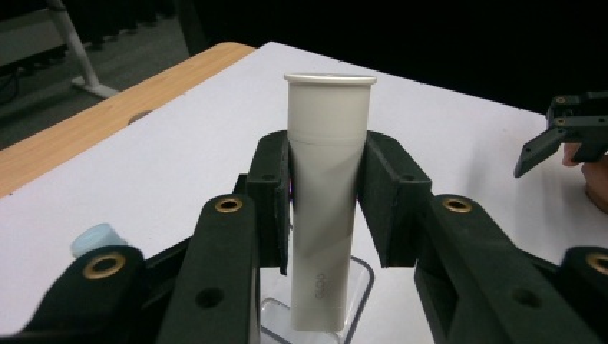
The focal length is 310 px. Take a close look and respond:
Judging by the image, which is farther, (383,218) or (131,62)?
(131,62)

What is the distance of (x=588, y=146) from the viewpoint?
23.3cm

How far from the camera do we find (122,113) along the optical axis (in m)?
0.385

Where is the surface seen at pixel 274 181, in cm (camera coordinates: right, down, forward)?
(-0.7, 0.2, 7.5)

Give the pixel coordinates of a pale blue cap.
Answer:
(96, 238)

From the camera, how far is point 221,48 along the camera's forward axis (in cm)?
53.7

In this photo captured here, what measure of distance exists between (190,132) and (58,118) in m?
1.460

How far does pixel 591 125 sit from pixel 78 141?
47.1 cm

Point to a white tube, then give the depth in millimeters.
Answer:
[329,194], 96 millimeters

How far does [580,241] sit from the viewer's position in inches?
9.92

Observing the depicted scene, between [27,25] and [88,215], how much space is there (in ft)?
5.095

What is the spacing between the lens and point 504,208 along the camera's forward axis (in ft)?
0.901

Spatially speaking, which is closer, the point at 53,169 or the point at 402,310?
the point at 402,310

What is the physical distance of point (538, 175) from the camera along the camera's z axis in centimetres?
30.5

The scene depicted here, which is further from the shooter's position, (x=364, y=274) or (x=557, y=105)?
(x=557, y=105)

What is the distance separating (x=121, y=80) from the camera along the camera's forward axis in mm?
1640

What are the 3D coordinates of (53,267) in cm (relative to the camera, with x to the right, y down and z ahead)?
(-18.0, 7.0, 22.3)

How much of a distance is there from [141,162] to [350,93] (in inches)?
11.02

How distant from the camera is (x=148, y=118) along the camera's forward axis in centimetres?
35.6
